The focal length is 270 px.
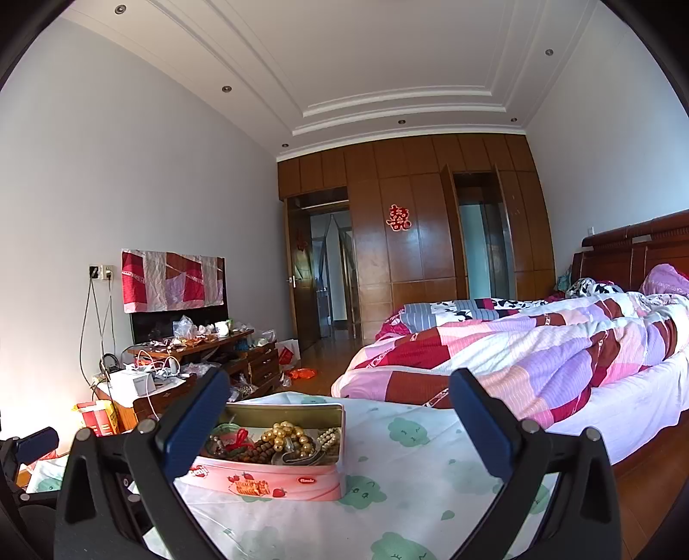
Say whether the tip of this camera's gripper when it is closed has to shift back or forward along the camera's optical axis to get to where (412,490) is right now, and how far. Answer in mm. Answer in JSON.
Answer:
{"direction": "forward", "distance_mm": 71}

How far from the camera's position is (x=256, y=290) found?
268.4cm

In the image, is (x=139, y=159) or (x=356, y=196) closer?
(x=139, y=159)

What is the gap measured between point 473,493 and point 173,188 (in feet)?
7.420

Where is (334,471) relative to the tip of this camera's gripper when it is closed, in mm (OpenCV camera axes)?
(-3, 128, 77)

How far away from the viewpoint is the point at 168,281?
1435mm

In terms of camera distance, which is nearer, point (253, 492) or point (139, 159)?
point (253, 492)

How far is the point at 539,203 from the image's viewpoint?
2469mm

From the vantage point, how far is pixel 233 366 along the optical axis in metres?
1.612

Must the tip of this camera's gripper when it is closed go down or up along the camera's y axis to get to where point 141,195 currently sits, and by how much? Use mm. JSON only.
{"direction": "up", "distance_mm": 713}

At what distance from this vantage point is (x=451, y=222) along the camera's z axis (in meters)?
2.802

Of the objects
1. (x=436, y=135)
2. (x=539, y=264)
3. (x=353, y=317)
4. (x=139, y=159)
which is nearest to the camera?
(x=139, y=159)

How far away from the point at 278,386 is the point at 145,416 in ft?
4.301

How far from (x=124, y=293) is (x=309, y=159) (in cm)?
302.1

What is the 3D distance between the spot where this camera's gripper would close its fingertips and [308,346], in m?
3.572

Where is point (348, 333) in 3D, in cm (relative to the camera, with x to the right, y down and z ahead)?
(20.5, 63.8, 426.5)

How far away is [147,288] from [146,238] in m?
0.419

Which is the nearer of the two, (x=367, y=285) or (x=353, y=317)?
(x=367, y=285)

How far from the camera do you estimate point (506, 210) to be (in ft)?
7.946

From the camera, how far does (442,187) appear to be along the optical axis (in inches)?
112.83

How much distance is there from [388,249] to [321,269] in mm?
1536

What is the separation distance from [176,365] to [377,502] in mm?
1296

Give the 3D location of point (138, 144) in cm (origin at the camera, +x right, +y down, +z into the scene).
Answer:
(-140.0, -106.1, 125.0)

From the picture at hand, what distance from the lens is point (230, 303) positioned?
2.262m

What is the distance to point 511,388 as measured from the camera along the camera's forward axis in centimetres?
45.6

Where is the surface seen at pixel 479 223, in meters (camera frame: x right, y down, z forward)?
(2.105, -1.044, 3.380)

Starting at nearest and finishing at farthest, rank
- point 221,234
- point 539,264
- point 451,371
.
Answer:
point 451,371 < point 221,234 < point 539,264
